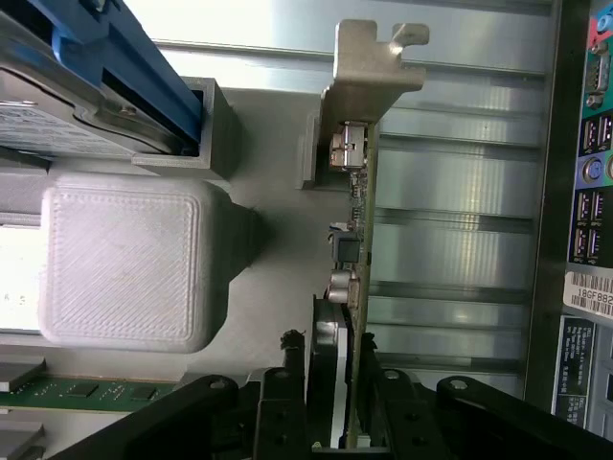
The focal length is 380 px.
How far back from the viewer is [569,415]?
19.5 centimetres

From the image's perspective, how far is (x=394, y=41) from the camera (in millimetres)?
77

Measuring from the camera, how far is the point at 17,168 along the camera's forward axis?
0.188 meters

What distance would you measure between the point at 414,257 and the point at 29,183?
206 mm

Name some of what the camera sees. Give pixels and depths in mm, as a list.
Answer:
- gpu (356,240): 128 mm

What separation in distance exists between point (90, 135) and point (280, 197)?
0.094 meters

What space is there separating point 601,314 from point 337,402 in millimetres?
132

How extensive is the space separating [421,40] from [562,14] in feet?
0.545

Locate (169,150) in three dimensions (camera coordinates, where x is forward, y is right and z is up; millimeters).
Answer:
(155, -56, 34)

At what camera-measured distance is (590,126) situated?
18.1 cm

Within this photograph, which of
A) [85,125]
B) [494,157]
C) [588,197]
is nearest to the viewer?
[85,125]

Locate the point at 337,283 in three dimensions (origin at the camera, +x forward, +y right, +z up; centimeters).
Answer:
(13.7, 1.2, -1.8)

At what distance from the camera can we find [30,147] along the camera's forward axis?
0.164 m

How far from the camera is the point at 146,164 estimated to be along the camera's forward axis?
15.9cm

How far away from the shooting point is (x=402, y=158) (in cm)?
20.4

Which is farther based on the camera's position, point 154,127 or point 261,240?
point 261,240

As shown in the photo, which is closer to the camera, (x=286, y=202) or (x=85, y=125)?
(x=85, y=125)

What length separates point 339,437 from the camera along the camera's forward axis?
125 millimetres
